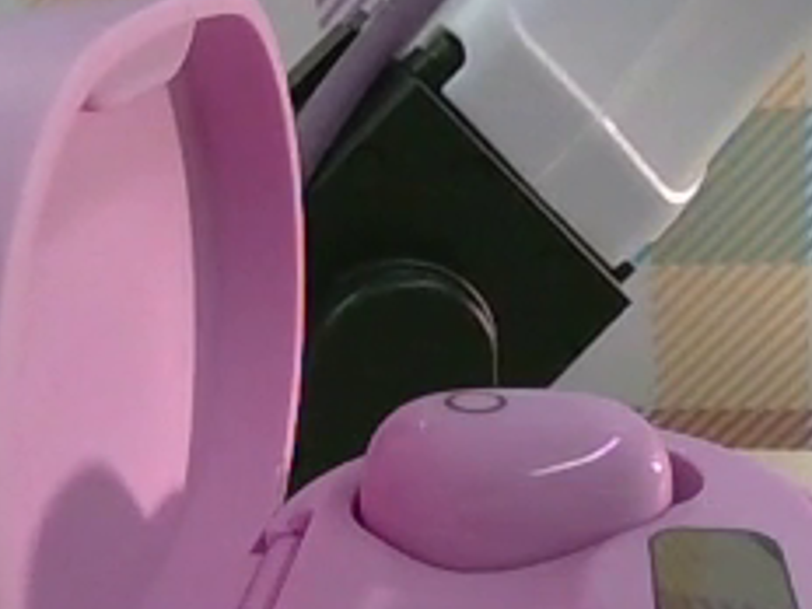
Width-wise, the purple earbud comes in at 0.020 metres.
